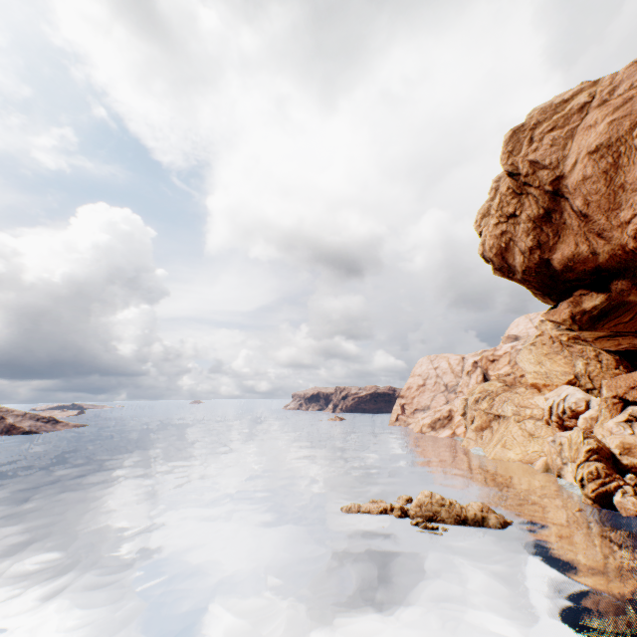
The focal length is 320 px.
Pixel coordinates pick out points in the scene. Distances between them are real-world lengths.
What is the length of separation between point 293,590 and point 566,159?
1302 inches

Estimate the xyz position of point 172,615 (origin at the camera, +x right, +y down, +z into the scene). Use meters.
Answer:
(-9.16, 18.66, 20.00)

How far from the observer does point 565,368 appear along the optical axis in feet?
205

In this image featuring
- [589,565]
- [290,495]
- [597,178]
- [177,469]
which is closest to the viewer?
[597,178]

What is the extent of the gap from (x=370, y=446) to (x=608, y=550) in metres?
53.1

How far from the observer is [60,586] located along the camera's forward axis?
23047 mm

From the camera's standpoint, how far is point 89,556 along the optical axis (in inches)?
1070

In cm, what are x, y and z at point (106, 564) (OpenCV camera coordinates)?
(-1726, 2001, 2588)

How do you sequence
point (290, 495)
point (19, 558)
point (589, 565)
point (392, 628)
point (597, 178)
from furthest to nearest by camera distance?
point (290, 495)
point (19, 558)
point (589, 565)
point (392, 628)
point (597, 178)

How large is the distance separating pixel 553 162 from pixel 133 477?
6572 centimetres

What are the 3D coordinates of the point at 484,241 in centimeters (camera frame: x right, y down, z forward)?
(1389, -647, 2670)

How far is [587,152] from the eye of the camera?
1727 cm

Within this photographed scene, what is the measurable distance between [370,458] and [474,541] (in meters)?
36.4

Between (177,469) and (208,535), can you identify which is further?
(177,469)

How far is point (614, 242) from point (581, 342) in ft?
168

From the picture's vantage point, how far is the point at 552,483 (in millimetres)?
46500

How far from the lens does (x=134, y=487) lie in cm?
4678

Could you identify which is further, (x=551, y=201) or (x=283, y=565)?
(x=283, y=565)

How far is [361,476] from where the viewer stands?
2020 inches

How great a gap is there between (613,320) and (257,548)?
106 feet

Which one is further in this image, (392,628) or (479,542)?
(479,542)

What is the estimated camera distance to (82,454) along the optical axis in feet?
235

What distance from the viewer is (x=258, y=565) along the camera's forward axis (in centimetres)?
2552
